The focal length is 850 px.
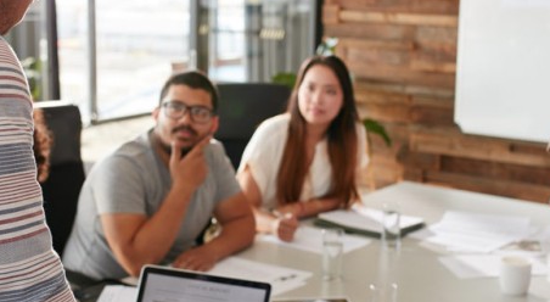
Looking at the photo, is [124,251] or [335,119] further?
[335,119]

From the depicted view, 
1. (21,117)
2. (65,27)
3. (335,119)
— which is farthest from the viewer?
(65,27)

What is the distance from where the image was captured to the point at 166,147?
2582mm

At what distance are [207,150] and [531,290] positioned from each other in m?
1.08

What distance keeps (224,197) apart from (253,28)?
264 centimetres

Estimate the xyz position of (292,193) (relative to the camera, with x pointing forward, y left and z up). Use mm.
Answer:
(3212, -67, -158)

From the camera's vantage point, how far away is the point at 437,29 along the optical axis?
14.5 feet

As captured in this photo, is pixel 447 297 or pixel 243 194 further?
pixel 243 194

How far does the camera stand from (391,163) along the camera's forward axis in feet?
15.4

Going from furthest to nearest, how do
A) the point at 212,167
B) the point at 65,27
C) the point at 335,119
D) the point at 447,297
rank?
1. the point at 65,27
2. the point at 335,119
3. the point at 212,167
4. the point at 447,297

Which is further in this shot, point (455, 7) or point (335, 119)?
point (455, 7)

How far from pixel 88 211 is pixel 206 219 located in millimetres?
405

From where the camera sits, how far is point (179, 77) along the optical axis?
2.60 m

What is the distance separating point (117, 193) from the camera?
93.4 inches

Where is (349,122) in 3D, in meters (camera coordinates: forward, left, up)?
(3.38, -0.30, 0.11)

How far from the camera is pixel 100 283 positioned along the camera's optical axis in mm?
2196

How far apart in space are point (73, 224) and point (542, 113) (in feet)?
8.13

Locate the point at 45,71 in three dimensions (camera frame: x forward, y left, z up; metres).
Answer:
(6.40, 1.72, 0.60)

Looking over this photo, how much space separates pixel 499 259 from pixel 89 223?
121 centimetres

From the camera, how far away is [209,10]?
5.30 meters

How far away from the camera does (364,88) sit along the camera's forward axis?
15.4 feet

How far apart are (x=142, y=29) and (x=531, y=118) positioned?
4.63 m

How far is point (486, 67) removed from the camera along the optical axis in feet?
14.1
